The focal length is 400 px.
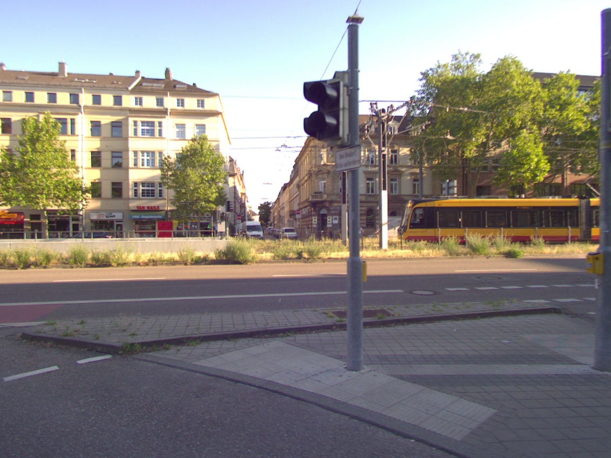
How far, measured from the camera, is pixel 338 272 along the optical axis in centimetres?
1287

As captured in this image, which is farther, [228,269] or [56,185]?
[56,185]

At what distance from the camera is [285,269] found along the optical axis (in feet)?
43.4

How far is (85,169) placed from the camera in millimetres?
44104

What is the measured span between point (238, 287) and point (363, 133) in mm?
6618

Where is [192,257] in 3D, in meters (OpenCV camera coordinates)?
(-4.06, 1.01, 14.29)

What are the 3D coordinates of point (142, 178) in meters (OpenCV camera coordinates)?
(-18.54, -5.60, 44.64)

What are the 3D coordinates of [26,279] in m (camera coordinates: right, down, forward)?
(-7.94, 1.39, 11.01)

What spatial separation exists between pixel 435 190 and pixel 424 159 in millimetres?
10848

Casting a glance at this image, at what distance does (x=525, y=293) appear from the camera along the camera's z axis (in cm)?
898

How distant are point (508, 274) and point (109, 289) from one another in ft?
36.2

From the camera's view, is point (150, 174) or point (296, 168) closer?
point (150, 174)

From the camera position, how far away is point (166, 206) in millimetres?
45694

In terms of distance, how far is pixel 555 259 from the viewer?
16.9 meters

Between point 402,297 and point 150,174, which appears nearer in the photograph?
point 402,297

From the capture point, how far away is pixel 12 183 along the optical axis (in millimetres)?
34622

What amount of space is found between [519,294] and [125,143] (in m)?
45.3

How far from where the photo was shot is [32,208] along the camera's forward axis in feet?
141

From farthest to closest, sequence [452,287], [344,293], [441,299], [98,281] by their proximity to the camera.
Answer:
[98,281] > [452,287] > [344,293] > [441,299]

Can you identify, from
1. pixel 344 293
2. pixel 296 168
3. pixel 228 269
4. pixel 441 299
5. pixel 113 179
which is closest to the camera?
pixel 441 299

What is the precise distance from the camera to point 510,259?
1660 centimetres

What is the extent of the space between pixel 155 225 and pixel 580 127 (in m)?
45.9

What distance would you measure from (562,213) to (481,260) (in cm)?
2109
